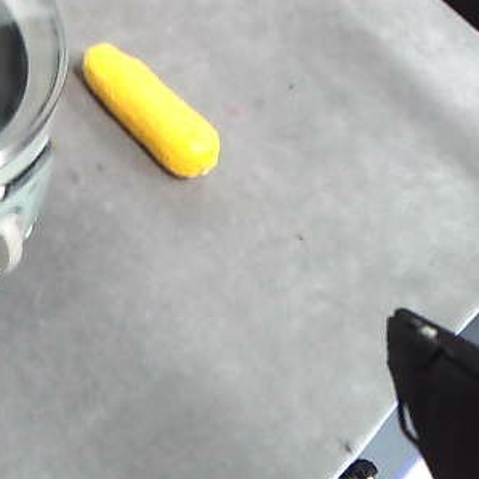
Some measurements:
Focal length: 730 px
Could a parallel gripper set to 8.6 centimetres close around the yellow corn at <181, 140>? Reply YES or NO.
YES
Depth estimate for the yellow corn at <181, 140>, please.
53.2 centimetres
Longest side of the yellow corn at <181, 140> — how long?
13.7 centimetres
